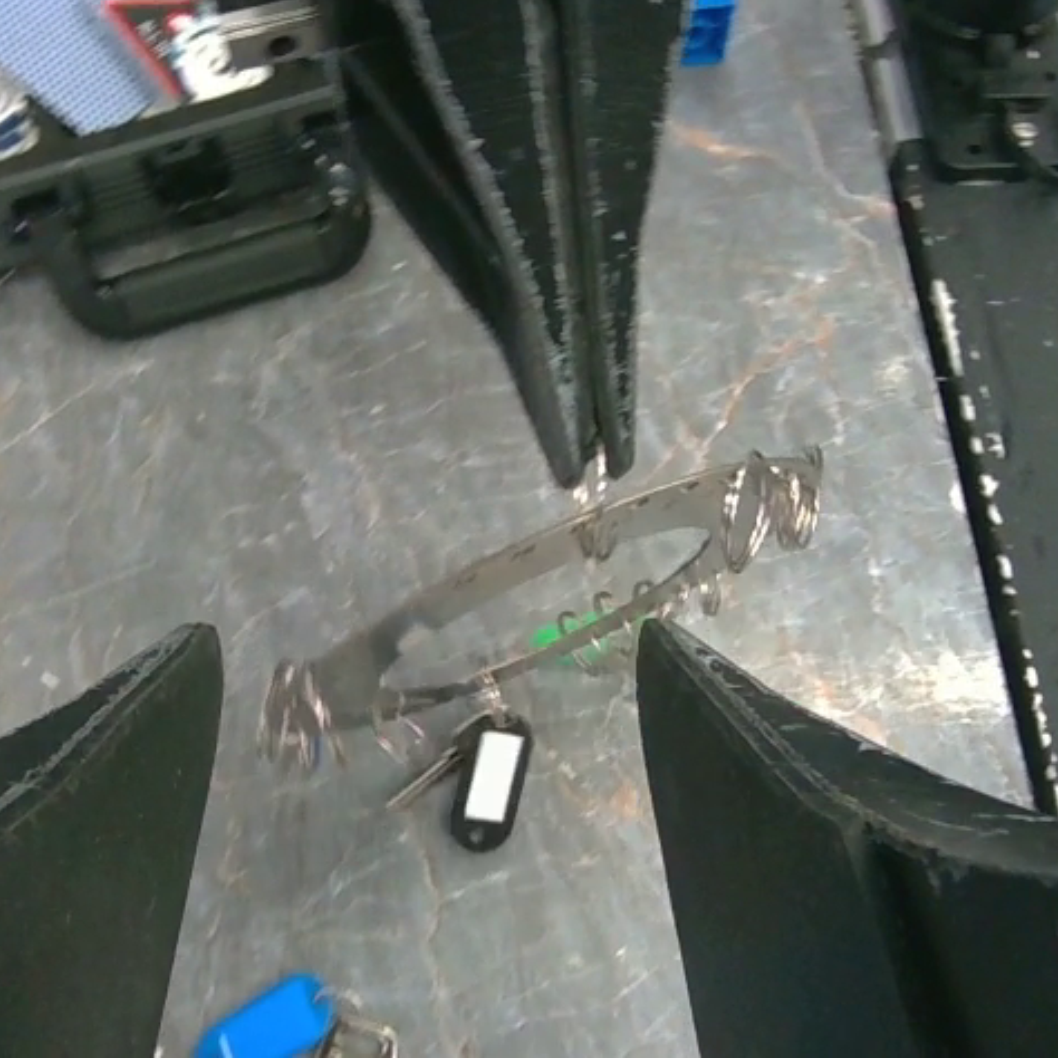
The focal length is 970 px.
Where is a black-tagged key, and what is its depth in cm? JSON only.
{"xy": [496, 739], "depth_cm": 33.2}
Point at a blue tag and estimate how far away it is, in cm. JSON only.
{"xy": [300, 1007], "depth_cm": 30.5}
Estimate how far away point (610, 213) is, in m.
0.134
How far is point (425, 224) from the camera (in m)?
0.171
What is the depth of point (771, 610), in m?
0.352
